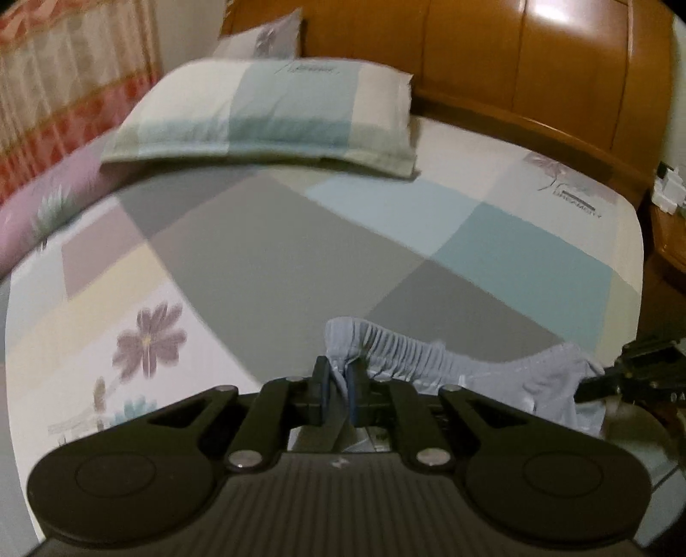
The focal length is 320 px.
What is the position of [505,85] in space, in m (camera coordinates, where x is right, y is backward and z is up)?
(0.391, -0.561, 0.476)

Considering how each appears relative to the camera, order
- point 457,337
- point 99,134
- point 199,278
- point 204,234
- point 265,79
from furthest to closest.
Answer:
point 99,134 > point 265,79 > point 204,234 > point 199,278 > point 457,337

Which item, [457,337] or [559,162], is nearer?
[457,337]

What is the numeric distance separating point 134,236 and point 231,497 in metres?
0.549

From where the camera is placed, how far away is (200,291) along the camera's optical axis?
366 millimetres

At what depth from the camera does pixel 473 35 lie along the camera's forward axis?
53.5 centimetres

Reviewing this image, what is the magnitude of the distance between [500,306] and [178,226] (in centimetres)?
47.8

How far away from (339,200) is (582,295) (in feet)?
1.237

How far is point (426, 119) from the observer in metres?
0.730

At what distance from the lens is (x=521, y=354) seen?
0.281 m

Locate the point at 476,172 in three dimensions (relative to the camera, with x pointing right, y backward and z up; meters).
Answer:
(0.254, -0.522, 0.213)

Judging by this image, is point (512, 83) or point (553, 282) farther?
point (512, 83)

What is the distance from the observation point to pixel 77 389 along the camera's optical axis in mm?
271

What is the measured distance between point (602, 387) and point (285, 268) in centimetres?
35.6

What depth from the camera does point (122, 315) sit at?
1.136 ft

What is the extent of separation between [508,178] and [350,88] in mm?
332

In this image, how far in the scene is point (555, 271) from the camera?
1.145 feet

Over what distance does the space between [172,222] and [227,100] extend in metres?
0.264

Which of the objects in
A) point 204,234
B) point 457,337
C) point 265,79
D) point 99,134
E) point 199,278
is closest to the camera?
point 457,337

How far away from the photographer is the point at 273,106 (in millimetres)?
506

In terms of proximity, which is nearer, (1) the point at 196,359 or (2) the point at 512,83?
(1) the point at 196,359

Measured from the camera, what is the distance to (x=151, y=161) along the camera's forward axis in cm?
64.0

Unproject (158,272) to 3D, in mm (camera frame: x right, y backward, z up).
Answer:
(-254, -395, 21)
